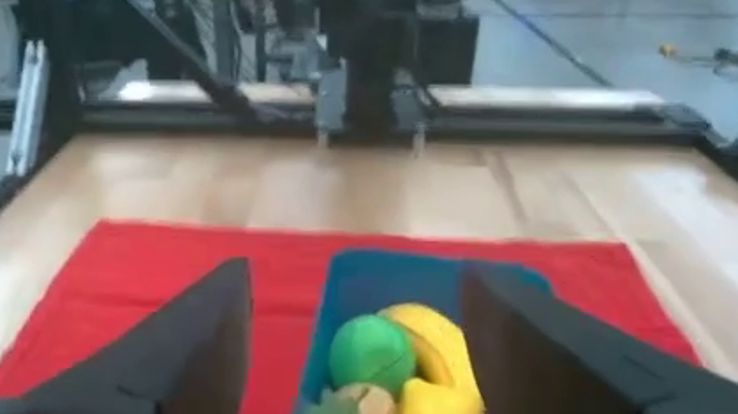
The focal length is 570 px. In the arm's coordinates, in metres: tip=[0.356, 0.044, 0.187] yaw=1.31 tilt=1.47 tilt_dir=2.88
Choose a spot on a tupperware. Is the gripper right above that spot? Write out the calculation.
Tupperware: at (413, 286)
Where the gripper would land: below the image
Error right in the image ~ 0.060 m
Error up in the image ~ 0.204 m
Image right, in the arm's axes = (cos(yaw), sin(yaw)) = (cos(1.31), sin(1.31)) = (0.258, 0.966)
Image up, in the arm's axes = (-sin(yaw), cos(yaw)) = (-0.966, 0.258)
Move = error right * image right + error up * image up = 0.060 * (0.258, 0.966) + 0.204 * (-0.966, 0.258) = (-0.182, 0.111) m
Target = tip + move = (0.356, 0.044) + (-0.182, 0.111) = (0.174, 0.155) m
Distance to move = sqrt((-0.182)**2 + 0.111**2) = 0.213 m
Lined up (within 0.02 m)? 0.213 >= 0.02, so no
